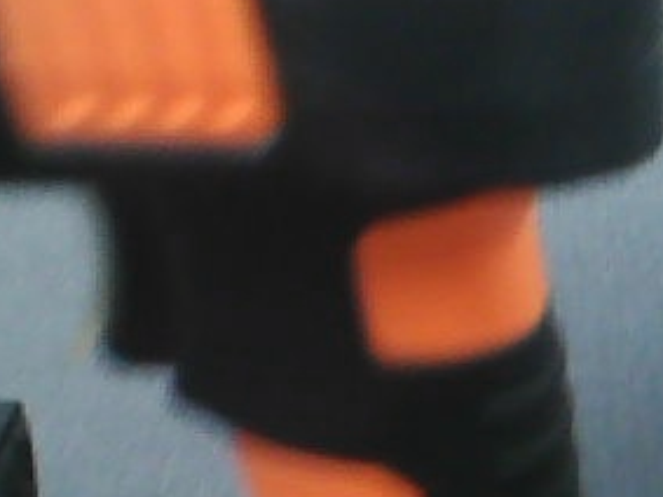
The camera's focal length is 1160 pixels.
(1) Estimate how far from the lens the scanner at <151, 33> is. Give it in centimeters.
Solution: ~9.2 centimeters
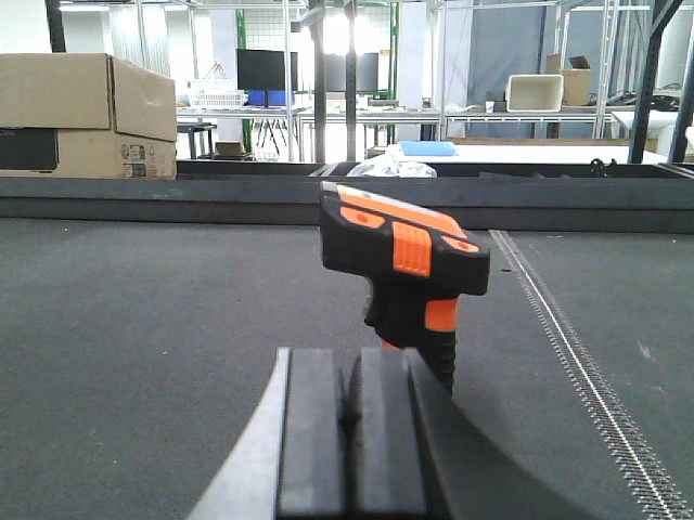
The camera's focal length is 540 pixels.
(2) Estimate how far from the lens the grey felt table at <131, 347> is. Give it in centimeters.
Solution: ~51.6 centimeters
